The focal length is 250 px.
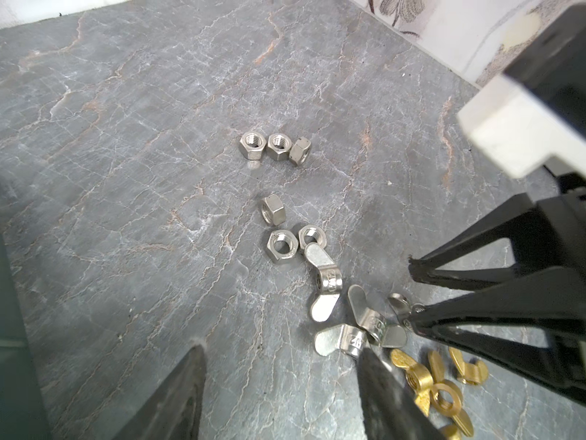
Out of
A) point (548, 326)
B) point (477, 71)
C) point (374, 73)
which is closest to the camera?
point (548, 326)

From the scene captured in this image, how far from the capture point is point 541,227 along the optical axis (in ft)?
0.437

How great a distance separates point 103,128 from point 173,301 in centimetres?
16.4

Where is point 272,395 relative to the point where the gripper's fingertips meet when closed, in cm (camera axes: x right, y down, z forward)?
(-0.8, 5.5, 6.0)

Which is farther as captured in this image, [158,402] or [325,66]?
[325,66]

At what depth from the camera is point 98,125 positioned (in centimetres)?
21.2

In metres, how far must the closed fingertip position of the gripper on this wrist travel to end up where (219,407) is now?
0.086

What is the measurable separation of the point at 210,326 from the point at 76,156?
0.571 feet

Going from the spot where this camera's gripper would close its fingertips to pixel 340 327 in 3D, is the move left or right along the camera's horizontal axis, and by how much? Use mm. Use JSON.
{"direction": "right", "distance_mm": 37}

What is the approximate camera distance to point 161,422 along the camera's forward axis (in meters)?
0.062

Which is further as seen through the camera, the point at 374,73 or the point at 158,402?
the point at 374,73

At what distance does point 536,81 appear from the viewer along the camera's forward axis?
7.8cm

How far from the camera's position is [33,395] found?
12.4 centimetres

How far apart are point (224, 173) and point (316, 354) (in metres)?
0.157

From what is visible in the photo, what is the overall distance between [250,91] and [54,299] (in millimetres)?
246

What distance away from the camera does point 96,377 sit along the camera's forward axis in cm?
13.9

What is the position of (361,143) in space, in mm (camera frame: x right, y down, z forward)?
(76, -80, 279)

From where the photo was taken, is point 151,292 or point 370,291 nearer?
point 151,292

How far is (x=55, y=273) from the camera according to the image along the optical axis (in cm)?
15.6

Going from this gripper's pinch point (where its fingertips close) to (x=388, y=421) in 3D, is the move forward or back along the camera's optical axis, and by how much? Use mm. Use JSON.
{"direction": "back", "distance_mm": 34}

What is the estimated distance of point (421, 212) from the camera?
0.254 m

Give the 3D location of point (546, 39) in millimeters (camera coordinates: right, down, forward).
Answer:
(78, -52, 79)

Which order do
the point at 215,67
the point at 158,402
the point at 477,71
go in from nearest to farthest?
the point at 158,402
the point at 215,67
the point at 477,71

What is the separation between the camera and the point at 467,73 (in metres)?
0.471

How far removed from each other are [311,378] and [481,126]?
160 mm

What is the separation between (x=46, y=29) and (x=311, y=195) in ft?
1.087

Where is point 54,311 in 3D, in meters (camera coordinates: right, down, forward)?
(-0.151, 0.054, 0.147)
